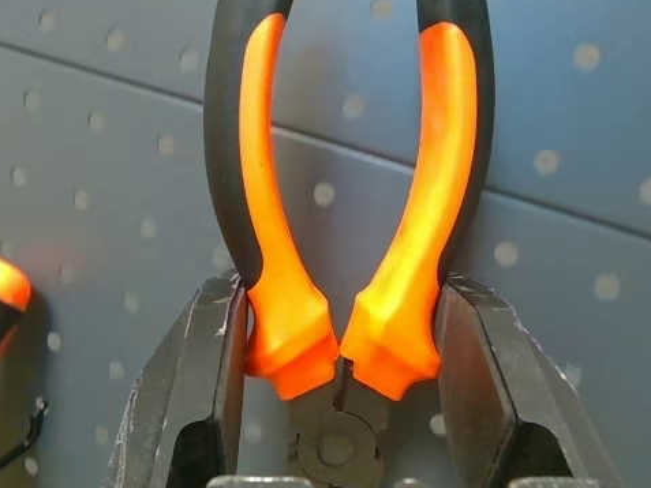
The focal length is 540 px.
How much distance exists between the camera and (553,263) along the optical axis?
0.144 m

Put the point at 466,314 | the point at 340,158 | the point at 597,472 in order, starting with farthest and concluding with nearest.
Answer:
the point at 340,158 > the point at 466,314 > the point at 597,472

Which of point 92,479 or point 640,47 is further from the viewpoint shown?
point 92,479

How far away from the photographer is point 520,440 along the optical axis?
91mm

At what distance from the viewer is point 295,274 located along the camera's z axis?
0.414 ft

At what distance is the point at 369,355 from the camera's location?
5.01 inches

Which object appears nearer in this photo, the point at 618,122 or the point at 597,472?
the point at 597,472

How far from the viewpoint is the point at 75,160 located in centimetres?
17.8

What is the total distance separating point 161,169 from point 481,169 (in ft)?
0.323

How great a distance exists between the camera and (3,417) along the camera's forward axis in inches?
7.66

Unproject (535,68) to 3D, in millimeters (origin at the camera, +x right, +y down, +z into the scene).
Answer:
(54, -45, 144)

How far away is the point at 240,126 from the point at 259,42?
0.018 meters

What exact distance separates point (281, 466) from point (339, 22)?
0.443 ft

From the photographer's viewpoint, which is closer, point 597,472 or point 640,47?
point 597,472

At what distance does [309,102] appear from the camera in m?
0.159

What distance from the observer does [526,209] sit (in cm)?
14.5

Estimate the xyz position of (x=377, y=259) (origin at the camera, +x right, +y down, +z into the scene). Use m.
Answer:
(0.014, 0.005, 0.156)

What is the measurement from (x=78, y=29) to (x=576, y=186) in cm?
15.9

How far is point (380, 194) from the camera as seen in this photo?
154 millimetres

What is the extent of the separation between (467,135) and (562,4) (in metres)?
0.049

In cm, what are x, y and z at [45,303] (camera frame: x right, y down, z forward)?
(-10.0, 2.1, 18.6)

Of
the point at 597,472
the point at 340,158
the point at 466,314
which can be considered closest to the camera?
the point at 597,472
